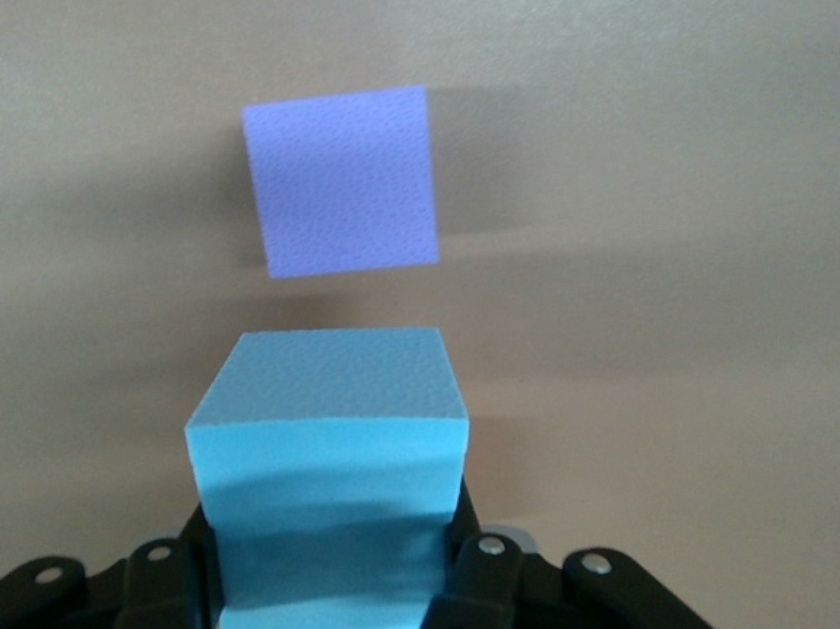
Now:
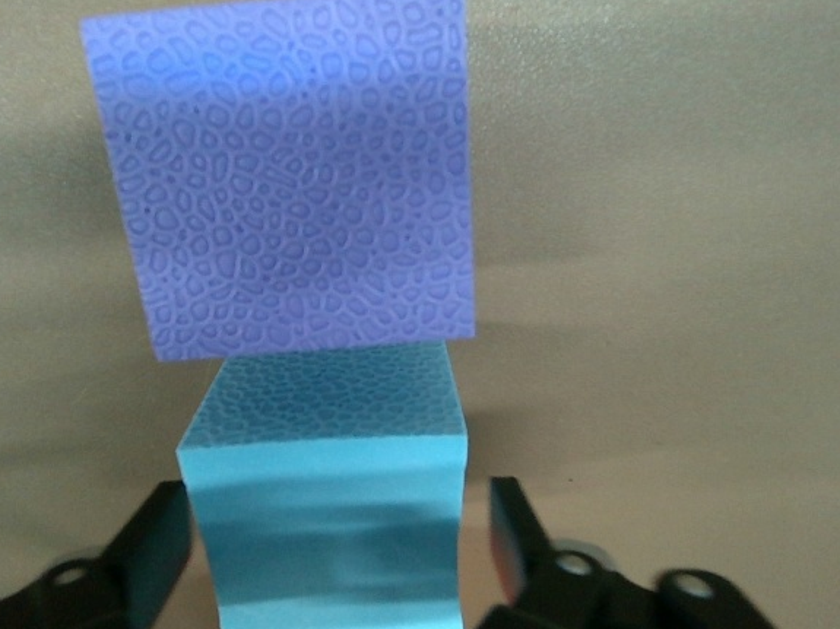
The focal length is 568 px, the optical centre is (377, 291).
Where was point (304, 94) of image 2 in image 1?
[348, 139]
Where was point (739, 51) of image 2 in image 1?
[608, 97]
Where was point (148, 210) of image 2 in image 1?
[270, 197]
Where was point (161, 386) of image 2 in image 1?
[250, 318]
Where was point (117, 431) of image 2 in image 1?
[220, 350]
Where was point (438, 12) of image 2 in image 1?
[412, 99]
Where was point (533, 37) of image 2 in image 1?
[480, 93]
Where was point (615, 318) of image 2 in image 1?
[544, 268]
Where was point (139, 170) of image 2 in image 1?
[266, 177]
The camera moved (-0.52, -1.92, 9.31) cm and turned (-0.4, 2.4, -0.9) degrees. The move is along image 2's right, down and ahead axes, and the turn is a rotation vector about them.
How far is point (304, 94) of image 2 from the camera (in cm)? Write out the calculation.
In image 1: (348, 139)
Lens distortion: small
Without the rotation = (348, 139) rotated by (0.4, -2.4, 0.9) degrees = (326, 134)
Parallax in y = 134 - 94 = 40 px
Pixels from centre = 134 - 291 = -157 px
Depth = (focal length * move down - pixels from centre * move ahead) / parallax = (568 * (-1.92) - (-157) * 9.31) / 40 = (-1090.56 - (-1461.67)) / 40 = 371.11 / 40 = 9.3 cm
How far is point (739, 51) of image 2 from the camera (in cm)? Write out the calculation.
In image 1: (608, 97)
Lens distortion: small
Without the rotation = (608, 97) rotated by (0.4, -2.4, 0.9) degrees = (584, 99)
Parallax in x = 584 - 739 = -155 px
Pixels from centre = 584 - 377 = 207 px
Depth = (focal length * move right - pixels from centre * move ahead) / parallax = (568 * (-0.52) - 207 * 9.31) / (-155) = (-295.36 - 1927.17) / (-155) = -2222.53 / (-155) = 14.3 cm
